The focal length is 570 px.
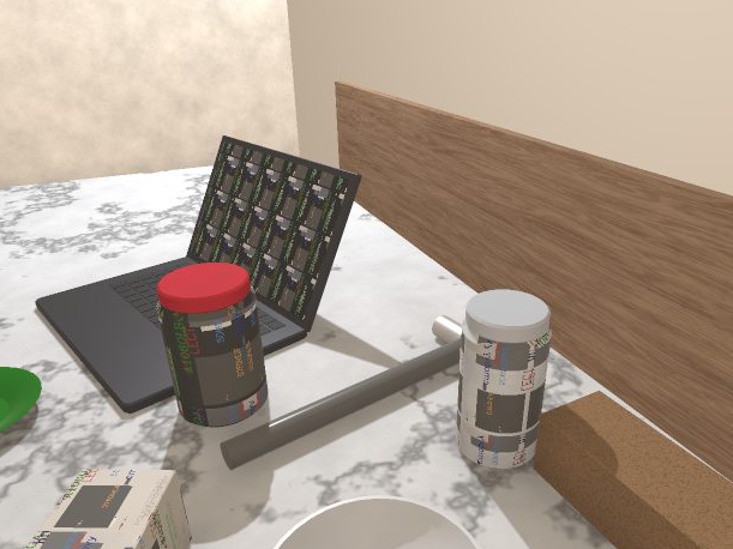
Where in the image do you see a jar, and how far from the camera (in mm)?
(502, 376), 431 mm

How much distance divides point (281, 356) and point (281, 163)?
0.264 m

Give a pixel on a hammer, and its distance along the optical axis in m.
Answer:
(346, 399), 0.537 m

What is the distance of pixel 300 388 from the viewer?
0.594 meters

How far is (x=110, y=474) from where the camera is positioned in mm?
400

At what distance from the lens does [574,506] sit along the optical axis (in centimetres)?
43.3

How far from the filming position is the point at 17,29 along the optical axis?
4.020ft

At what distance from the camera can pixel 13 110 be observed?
1275mm

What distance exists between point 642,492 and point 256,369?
0.341 meters

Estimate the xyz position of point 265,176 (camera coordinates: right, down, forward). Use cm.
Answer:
(-13.4, -13.1, 78.5)

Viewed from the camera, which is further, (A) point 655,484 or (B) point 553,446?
(B) point 553,446

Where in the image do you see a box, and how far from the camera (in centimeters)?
[656,504], 36.0 centimeters

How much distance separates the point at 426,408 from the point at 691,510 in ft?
0.834

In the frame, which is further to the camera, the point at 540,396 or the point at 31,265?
the point at 31,265

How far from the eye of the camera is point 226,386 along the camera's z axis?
52.2 cm

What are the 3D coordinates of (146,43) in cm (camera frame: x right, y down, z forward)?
(-48.3, -51.0, 131.7)

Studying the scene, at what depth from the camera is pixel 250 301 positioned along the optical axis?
52.0cm

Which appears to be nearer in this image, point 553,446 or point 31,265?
point 553,446

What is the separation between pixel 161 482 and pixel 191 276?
0.195m

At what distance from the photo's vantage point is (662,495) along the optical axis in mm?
366
